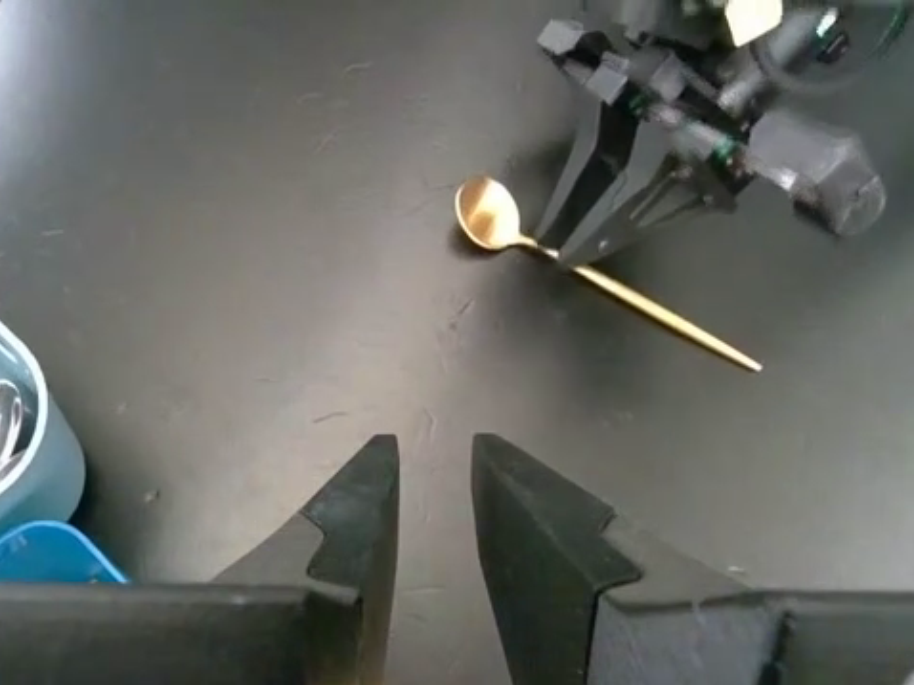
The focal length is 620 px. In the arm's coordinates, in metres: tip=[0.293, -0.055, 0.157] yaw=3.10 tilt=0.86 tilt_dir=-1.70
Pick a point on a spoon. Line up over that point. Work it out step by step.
Spoon: pixel (486, 209)
Going straight down, the gripper lands at: (362, 591)
Gap right in the image ≈ 0.065 m
Gap up in the image ≈ 0.198 m
Image right, in the arm's axes = (cos(yaw), sin(yaw)) = (cos(3.10), sin(3.10)) = (-0.999, 0.042)
Image up, in the arm's axes = (-sin(yaw), cos(yaw)) = (-0.042, -0.999)
Move = gap right × image right + gap up × image up = 0.065 × (-0.999, 0.042) + 0.198 × (-0.042, -0.999) = (-0.073, -0.195) m
New position = tip + move = (0.293, -0.055) + (-0.073, -0.195) = (0.220, -0.250) m
Length of the move = √((-0.073)² + (-0.195)²) = 0.208 m
Lined up to begin with (within 0.02 m)? 0.208 ≥ 0.02, so no
